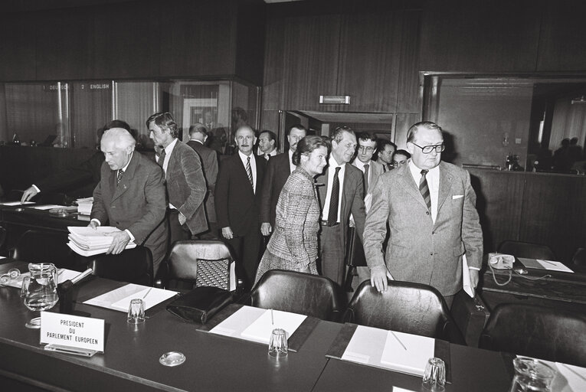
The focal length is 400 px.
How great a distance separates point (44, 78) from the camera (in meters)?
6.64

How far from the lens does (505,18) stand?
4473mm

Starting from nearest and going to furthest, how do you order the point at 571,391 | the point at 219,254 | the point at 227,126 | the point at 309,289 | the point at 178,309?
1. the point at 571,391
2. the point at 178,309
3. the point at 309,289
4. the point at 219,254
5. the point at 227,126

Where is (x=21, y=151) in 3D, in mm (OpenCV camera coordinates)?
(-4775, -773, 7000)

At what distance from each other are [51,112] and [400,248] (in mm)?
6893

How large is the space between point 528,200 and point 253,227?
3308 mm

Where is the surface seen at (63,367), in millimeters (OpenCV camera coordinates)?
(-828, 622, 1441)

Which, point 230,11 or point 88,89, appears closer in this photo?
point 230,11

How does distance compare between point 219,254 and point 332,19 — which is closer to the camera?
point 219,254

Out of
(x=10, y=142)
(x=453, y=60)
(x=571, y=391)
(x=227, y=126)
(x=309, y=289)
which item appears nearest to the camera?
(x=571, y=391)

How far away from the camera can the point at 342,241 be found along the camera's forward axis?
3465 mm

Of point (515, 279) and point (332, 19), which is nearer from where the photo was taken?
point (515, 279)

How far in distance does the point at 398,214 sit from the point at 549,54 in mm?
3462

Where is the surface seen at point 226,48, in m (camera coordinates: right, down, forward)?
(-0.91, -2.01, 5.43)

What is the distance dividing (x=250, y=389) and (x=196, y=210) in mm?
2490

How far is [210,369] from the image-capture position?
135 cm

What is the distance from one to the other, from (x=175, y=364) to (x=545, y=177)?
4823 millimetres

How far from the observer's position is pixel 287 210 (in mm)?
2666

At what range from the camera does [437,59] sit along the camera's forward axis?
4.70 meters

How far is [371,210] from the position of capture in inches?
96.6

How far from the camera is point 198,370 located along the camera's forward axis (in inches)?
53.0

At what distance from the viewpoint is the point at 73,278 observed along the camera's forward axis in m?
2.03

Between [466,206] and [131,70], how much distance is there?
5401 millimetres
